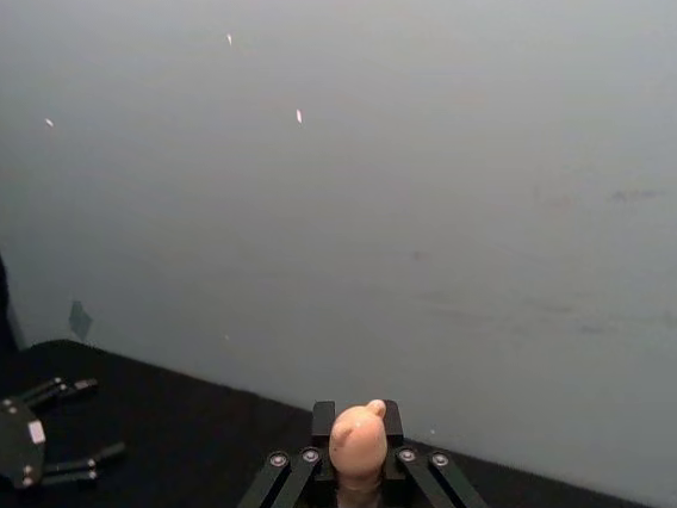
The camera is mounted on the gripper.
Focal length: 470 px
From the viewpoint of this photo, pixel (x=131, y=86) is 591 millimeters away.
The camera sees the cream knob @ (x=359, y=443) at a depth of 128 millimeters.
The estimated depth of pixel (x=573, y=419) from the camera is 446 millimeters.
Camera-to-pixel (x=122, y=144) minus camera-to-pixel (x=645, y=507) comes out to 207 millimeters.
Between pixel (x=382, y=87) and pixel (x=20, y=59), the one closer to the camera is pixel (x=382, y=87).
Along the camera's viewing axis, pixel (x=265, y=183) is 537 millimeters out.
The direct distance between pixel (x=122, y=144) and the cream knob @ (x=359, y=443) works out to 615 millimeters.
